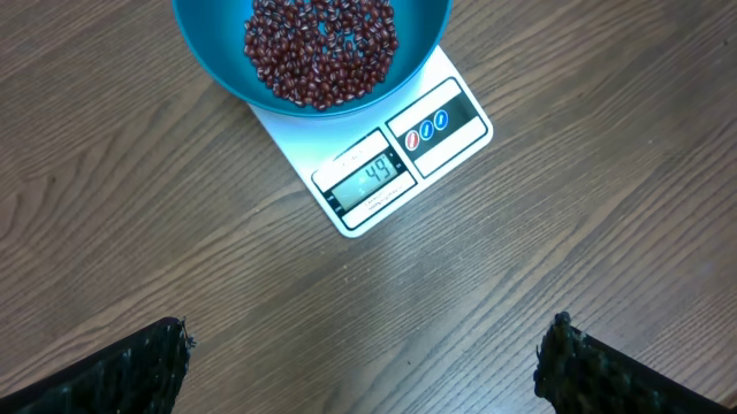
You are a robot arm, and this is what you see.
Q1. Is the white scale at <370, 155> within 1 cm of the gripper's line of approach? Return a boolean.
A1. False

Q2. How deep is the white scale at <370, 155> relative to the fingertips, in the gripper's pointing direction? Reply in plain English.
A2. Along the gripper's pointing direction, the white scale at <370, 155> lies ahead of the fingertips by 21.7 cm.

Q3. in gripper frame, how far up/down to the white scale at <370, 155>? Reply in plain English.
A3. The up/down offset of the white scale at <370, 155> from the tool axis, in the gripper's own frame, is 2.2 cm down.

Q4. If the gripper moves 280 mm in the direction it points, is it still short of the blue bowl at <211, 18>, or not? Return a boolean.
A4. False

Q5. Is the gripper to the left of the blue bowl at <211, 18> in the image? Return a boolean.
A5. False

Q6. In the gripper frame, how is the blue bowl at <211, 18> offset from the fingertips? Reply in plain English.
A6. Measured from the fingertips in the end effector's frame, the blue bowl at <211, 18> lies 10.7 cm left, 7.7 cm up and 20.9 cm forward.

